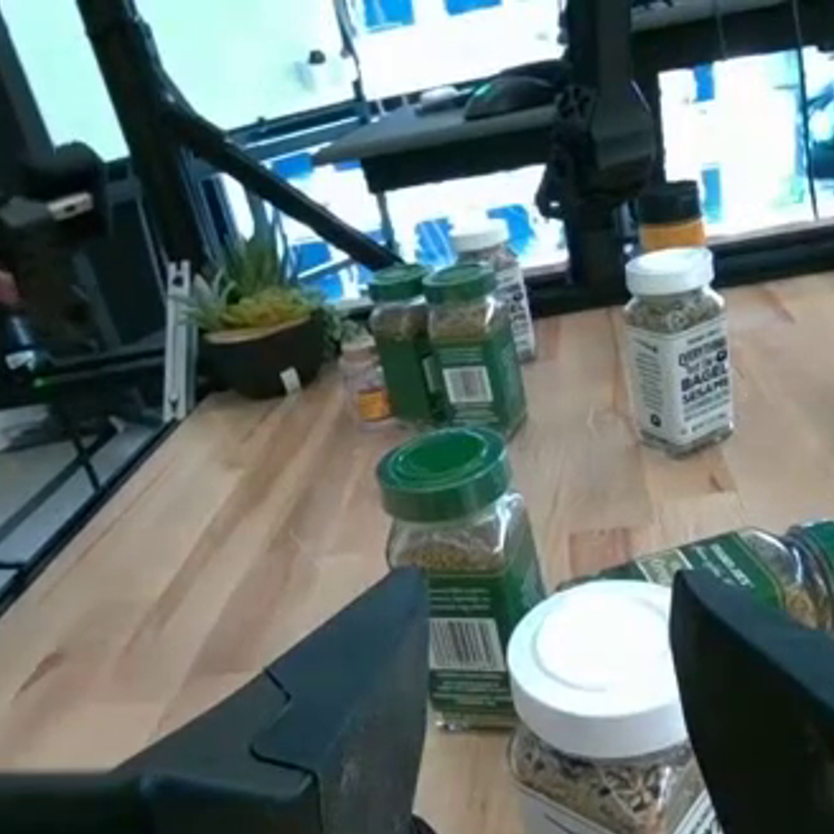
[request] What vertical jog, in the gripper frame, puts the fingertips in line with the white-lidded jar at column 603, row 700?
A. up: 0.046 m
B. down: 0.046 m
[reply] B
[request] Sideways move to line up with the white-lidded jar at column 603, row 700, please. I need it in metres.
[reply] Right: 0.014 m
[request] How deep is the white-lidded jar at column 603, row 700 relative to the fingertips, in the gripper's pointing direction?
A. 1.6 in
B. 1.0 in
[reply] A
